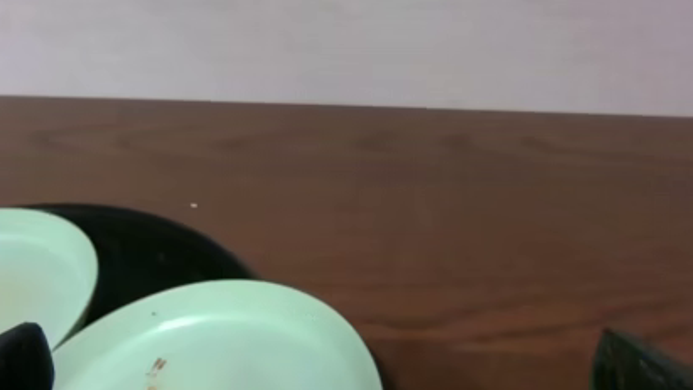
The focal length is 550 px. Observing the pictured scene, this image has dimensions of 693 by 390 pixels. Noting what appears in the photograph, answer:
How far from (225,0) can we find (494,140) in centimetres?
31.2

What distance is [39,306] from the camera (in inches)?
12.80

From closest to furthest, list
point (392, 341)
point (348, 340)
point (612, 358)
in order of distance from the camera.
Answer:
point (612, 358) < point (348, 340) < point (392, 341)

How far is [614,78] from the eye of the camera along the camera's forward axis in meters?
0.601

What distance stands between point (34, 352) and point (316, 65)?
53.0 centimetres

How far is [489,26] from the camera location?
57.1cm

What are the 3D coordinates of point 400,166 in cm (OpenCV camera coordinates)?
(4.9, -2.7, 50.5)

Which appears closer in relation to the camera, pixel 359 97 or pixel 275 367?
pixel 275 367

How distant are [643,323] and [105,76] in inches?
22.16

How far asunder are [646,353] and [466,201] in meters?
0.378

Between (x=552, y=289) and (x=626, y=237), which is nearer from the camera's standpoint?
(x=552, y=289)

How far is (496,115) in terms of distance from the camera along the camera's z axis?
0.610m

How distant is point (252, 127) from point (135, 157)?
0.123 m

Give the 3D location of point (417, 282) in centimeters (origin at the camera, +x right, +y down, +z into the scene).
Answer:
(4.6, 5.8, 37.0)

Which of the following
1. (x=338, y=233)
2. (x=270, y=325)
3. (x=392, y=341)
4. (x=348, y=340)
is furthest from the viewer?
(x=338, y=233)

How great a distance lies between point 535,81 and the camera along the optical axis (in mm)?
603

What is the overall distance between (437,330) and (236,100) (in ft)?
1.253

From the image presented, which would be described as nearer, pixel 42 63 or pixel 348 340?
pixel 348 340

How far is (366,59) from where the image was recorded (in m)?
0.588

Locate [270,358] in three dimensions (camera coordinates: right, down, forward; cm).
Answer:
(-3.9, 8.3, 27.8)

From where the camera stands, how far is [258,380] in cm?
26.8

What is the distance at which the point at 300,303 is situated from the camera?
0.287 metres

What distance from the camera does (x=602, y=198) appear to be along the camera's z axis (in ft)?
1.545
